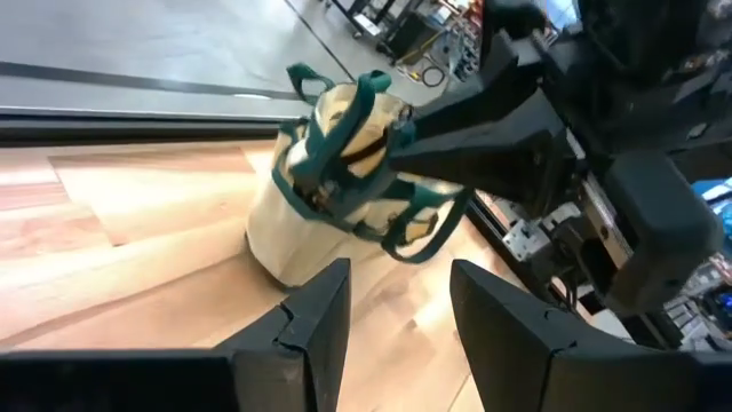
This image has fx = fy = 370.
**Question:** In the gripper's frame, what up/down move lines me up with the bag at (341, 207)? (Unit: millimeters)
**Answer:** The gripper should go 22 mm down.

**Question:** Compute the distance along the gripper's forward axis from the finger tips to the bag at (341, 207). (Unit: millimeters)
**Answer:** Roughly 121 mm.

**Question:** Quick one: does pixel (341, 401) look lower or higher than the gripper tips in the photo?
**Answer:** Pixel (341, 401) is lower in the photo.

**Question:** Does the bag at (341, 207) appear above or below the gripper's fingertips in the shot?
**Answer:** The bag at (341, 207) appears above the gripper's fingertips in the shot.

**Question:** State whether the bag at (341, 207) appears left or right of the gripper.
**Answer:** My answer: left.

